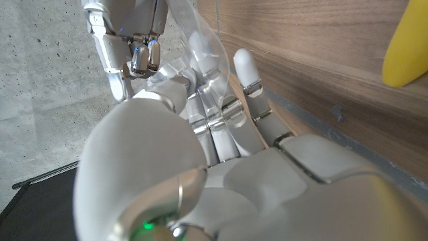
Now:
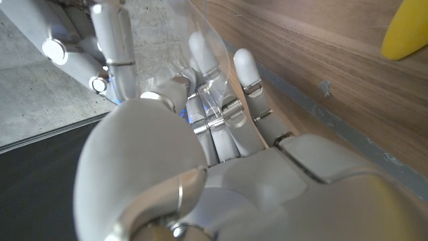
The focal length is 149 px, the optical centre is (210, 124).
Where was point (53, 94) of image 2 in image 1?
[90, 125]
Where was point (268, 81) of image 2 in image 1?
[281, 106]
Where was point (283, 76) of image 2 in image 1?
[295, 102]
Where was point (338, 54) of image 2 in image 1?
[345, 81]
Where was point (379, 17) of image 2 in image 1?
[377, 49]
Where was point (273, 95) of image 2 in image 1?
[288, 119]
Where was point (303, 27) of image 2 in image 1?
[308, 59]
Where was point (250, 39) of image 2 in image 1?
[261, 70]
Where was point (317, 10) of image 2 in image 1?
[320, 45]
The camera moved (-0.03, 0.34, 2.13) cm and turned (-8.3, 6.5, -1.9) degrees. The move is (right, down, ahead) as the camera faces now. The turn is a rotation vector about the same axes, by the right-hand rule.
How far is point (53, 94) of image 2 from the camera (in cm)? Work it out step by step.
Same point in image 1: (90, 125)
Lens distortion: small
With the camera's turn undone = (90, 125) rotated by (8.3, -6.5, 1.9) degrees = (58, 97)
Disparity in x = 58 - 53 = 5 px, too small to triangulate
Estimated depth ~ 62.1 cm
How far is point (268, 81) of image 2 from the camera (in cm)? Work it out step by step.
Same point in image 1: (281, 106)
Lens distortion: small
With the camera's turn undone = (281, 106) rotated by (8.3, -6.5, 1.9) degrees = (264, 87)
Disparity in y = 87 - 81 = 6 px, too small to triangulate
Estimated depth ~ 27.8 cm
